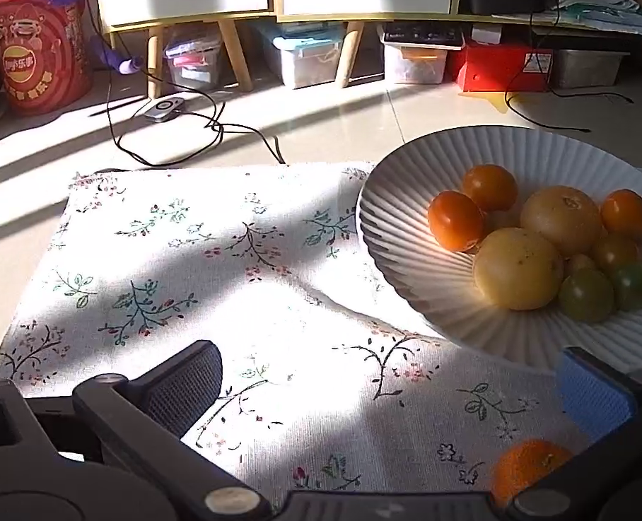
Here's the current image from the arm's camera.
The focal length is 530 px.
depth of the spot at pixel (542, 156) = 33.8 cm
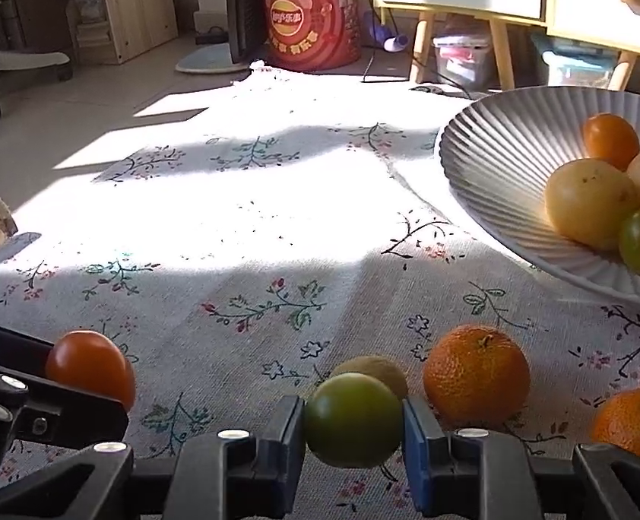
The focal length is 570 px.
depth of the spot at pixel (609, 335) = 21.5 cm
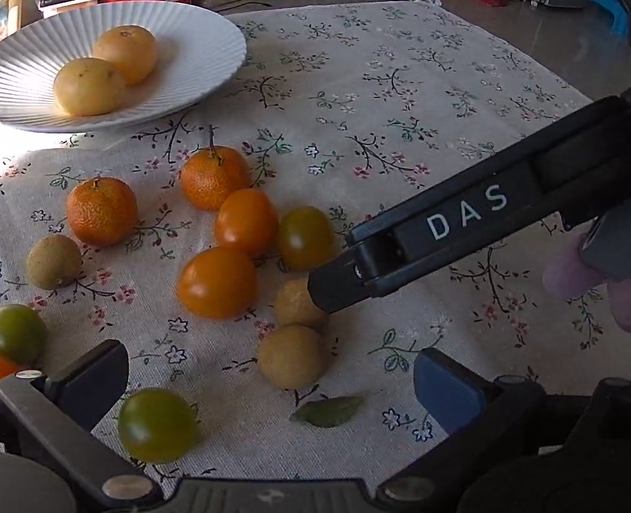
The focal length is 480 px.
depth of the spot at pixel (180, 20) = 35.4 cm
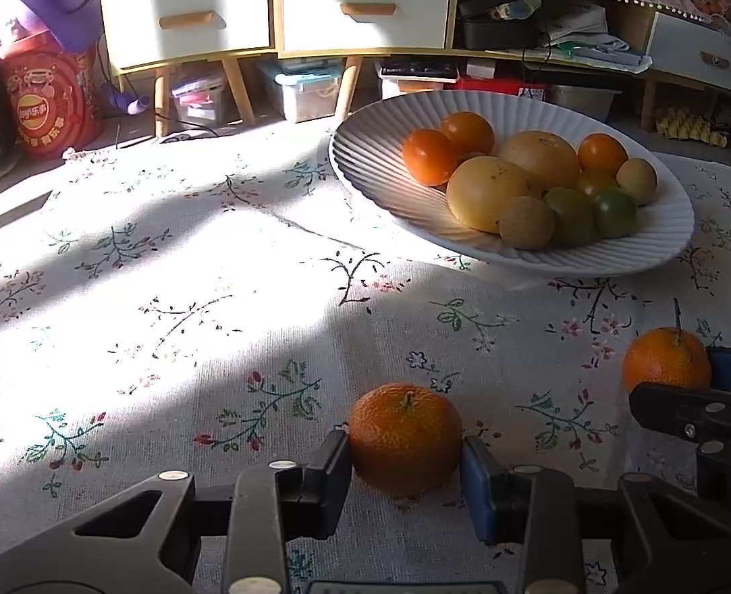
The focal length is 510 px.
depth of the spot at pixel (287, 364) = 19.8 cm
